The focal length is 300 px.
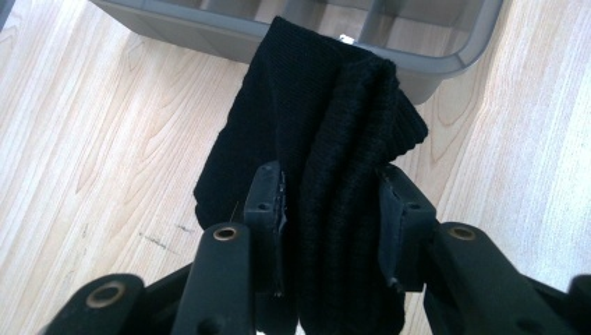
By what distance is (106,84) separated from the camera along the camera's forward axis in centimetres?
30.0

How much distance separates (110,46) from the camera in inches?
12.12

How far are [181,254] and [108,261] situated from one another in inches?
2.87

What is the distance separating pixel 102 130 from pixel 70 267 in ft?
0.422

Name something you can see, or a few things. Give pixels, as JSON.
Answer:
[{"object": "folded black knit sock", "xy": [328, 140]}]

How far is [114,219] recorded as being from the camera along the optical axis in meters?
0.269

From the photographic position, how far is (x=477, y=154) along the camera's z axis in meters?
0.216

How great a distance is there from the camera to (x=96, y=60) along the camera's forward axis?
1.014 ft

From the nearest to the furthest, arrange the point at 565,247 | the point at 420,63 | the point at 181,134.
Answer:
the point at 420,63
the point at 565,247
the point at 181,134

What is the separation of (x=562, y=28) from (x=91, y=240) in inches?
16.47

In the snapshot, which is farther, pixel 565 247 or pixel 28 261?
pixel 28 261

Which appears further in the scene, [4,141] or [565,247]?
[4,141]

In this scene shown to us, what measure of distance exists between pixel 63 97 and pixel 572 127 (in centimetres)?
44.6

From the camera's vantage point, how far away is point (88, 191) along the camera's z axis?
281 millimetres

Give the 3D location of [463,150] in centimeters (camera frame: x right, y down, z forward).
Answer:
(12.1, -1.3, 21.8)

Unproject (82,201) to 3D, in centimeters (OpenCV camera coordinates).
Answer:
(-19.9, 3.2, 28.0)

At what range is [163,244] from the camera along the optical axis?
0.254 m

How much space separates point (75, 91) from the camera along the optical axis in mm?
308
